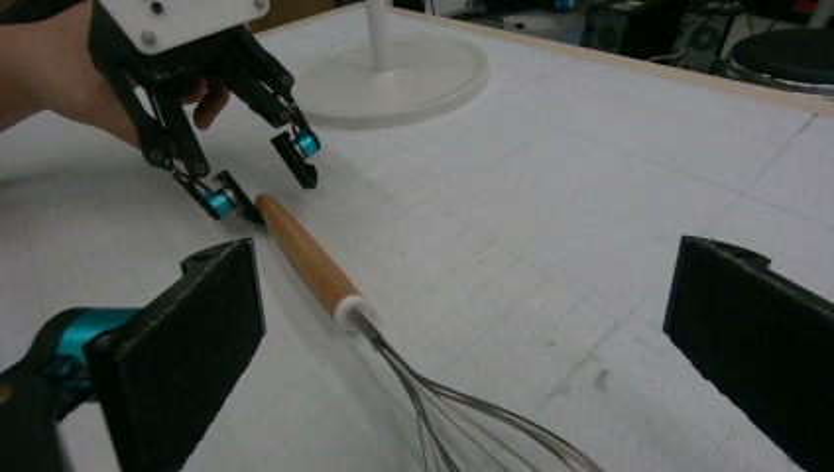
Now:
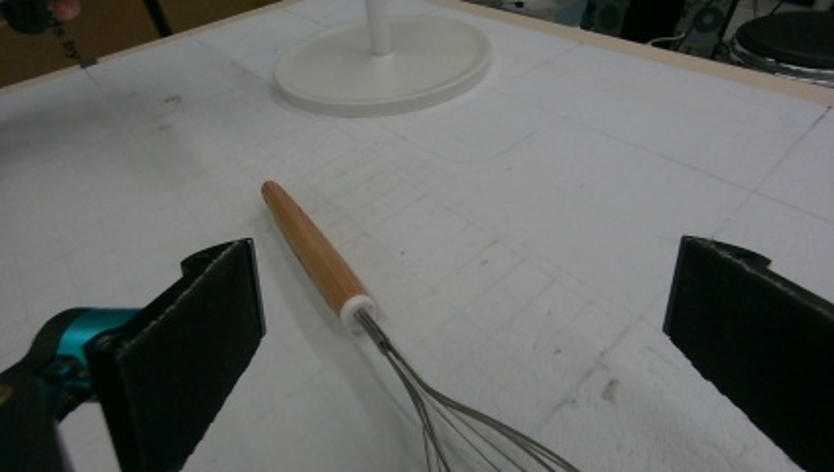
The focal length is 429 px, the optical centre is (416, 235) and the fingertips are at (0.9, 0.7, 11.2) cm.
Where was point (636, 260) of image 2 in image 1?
[628, 259]
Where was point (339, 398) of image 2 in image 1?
[334, 394]
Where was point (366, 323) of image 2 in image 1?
[360, 322]
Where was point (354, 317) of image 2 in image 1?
[348, 316]
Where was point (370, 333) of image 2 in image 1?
[364, 331]
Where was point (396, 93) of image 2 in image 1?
[397, 106]
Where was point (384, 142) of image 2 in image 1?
[386, 152]
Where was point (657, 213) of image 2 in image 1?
[650, 215]
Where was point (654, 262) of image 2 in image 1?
[645, 261]
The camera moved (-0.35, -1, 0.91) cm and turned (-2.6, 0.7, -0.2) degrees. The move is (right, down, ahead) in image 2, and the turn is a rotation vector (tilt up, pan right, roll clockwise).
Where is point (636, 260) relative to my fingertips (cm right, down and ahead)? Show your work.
In image 1: (628, 259)
Lens distortion: small
Corrected for the turn = (628, 259) rotated by (2.6, -0.7, 0.2) degrees = (621, 240)
Disparity in y = 240 - 260 = -20 px
Pixels from centre = 240 - 235 = 5 px
Depth = (focal length · move down - pixels from centre · move ahead) / disparity = (429 · (-1) - 5 · 0.91) / (-20) = (-429 - 4.55) / (-20) = -433.55 / (-20) = 21.7 cm
Right of the camera = (x - centre x) · depth / focal length = (636 - 416) · 21.7 / 429 = 11.1 cm
Down from the camera = (y - centre y) · depth / focal length = (260 - 235) · 21.7 / 429 = 1.3 cm
From the fingertips = (right, down, depth) - fingertips = (11.1, 1.3, 21.7) - (0.9, 0.7, 11.2) = (10.2, 0.6, 10.5) cm
Is that point where the fingertips would close? no
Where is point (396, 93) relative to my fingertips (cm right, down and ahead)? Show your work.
In image 1: (397, 106)
Lens distortion: small
Corrected for the turn = (397, 106) rotated by (2.6, -0.7, 0.2) degrees = (392, 84)
Disparity in y = 84 - 93 = -9 px, too small to triangulate
Depth by eye ≈ 34.8 cm
Right of the camera = (x - centre x) · depth / focal length = (396 - 416) · 34.8 / 429 = -1.6 cm
Down from the camera = (y - centre y) · depth / focal length = (93 - 235) · 34.8 / 429 = -11.5 cm
From the fingertips = (right, down, depth) - fingertips = (-1.6, -11.5, 34.8) - (0.9, 0.7, 11.2) = (-2.5, -12.2, 23.6) cm
Is that point where the fingertips would close? no
